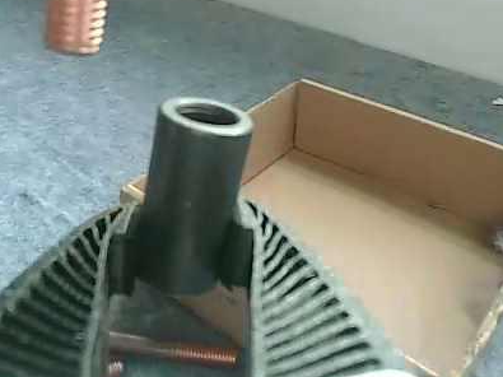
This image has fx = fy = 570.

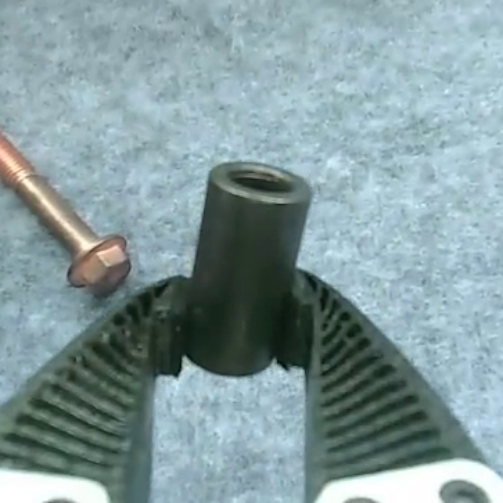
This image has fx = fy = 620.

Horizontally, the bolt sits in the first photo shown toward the left.
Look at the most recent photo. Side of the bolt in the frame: left.
